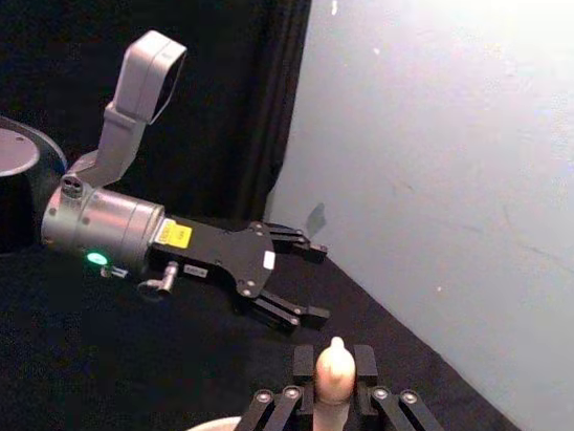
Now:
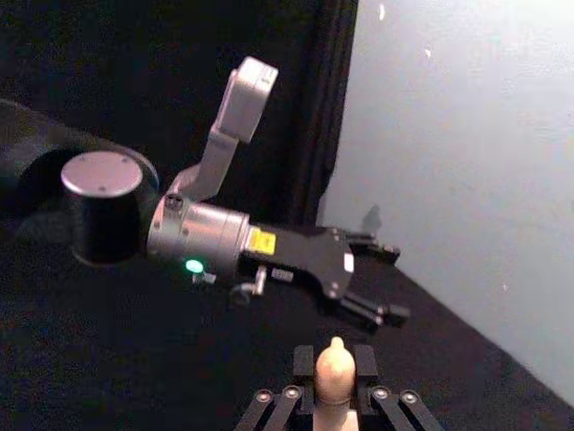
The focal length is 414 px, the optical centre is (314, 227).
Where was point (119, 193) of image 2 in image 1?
[6, 174]
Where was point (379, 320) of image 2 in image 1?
[295, 320]
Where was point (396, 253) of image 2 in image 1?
[324, 251]
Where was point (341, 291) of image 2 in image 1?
[257, 289]
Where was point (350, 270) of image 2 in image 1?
[269, 267]
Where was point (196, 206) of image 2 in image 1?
[100, 192]
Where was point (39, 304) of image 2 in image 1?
out of view
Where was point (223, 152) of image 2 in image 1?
[124, 134]
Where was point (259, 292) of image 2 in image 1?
[166, 288]
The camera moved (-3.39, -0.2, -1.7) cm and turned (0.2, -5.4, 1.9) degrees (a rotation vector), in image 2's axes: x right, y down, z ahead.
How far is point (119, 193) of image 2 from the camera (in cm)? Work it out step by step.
In image 1: (6, 174)
Lens distortion: small
Without the rotation = (6, 174) rotated by (-0.2, 5.4, -1.9) degrees = (61, 188)
Parallax in x = 61 - 119 = -58 px
Pixels from centre = 61 - 314 = -253 px
Depth = (focal length * move right - pixels from centre * move ahead) / parallax = (414 * (-3.39) - (-253) * (-1.7)) / (-58) = (-1403.46 - 430.1) / (-58) = -1833.56 / (-58) = 31.6 cm
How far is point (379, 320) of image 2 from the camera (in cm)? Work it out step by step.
In image 1: (295, 320)
Lens distortion: small
Without the rotation = (295, 320) rotated by (-0.2, 5.4, -1.9) degrees = (337, 321)
Parallax in x = 337 - 379 = -42 px
Pixels from centre = 337 - 314 = 23 px
Depth = (focal length * move right - pixels from centre * move ahead) / parallax = (414 * (-3.39) - 23 * (-1.7)) / (-42) = (-1403.46 - (-39.1)) / (-42) = -1364.36 / (-42) = 32.5 cm
